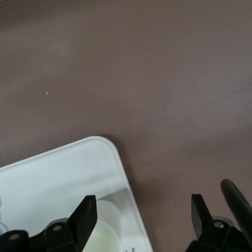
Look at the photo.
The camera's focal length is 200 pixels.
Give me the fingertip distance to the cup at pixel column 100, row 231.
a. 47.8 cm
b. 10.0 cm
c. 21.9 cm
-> b
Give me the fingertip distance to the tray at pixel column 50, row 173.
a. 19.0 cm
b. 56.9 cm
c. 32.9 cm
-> a
